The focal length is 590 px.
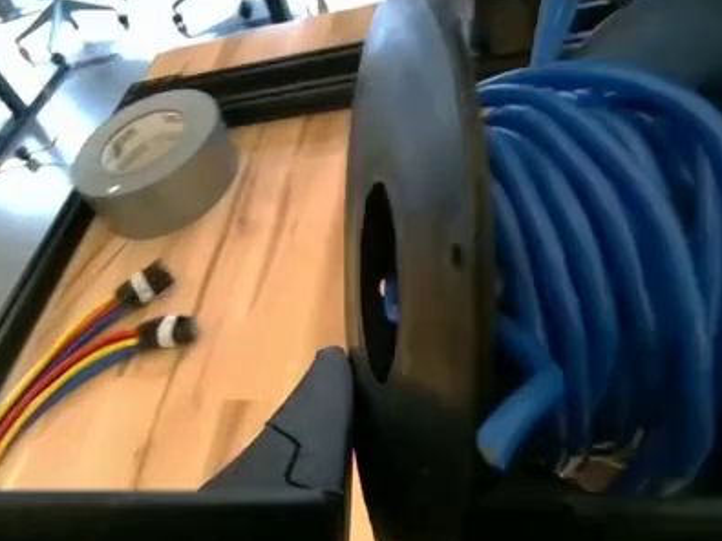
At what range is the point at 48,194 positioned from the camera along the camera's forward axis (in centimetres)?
215.3

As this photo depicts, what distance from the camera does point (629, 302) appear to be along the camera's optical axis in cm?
6.9

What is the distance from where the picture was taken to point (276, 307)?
0.39 meters

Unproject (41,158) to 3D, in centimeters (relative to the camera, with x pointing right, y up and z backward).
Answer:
(-135.4, 47.8, -236.8)

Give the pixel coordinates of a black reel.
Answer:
(404,317)

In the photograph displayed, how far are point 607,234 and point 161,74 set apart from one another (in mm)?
661

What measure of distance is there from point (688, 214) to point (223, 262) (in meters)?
0.38

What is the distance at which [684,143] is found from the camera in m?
0.08

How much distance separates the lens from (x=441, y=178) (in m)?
0.06

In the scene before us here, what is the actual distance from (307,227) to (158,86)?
0.29 m

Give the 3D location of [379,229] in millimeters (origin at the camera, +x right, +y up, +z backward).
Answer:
(3, 7, -96)

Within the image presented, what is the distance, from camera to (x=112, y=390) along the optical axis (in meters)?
0.38

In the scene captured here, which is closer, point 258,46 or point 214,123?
point 214,123

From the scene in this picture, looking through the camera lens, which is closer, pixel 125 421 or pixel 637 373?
pixel 637 373

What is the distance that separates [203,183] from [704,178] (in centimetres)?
43.0

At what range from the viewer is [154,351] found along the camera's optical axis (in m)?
0.39

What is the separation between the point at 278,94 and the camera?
0.54 metres

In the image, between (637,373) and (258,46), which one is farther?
(258,46)
